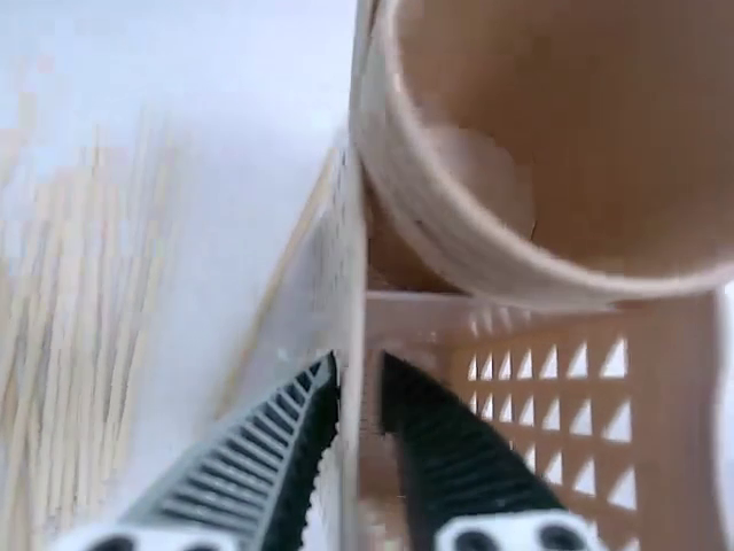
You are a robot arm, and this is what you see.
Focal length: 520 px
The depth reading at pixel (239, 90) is 30.2 cm.
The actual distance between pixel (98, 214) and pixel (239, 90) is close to 10.6 cm.
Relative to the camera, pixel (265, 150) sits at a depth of 29.3 cm.
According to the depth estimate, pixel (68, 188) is 29.6 cm from the camera.
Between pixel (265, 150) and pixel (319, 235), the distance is 6.1 cm.
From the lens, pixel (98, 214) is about 29.1 cm away.
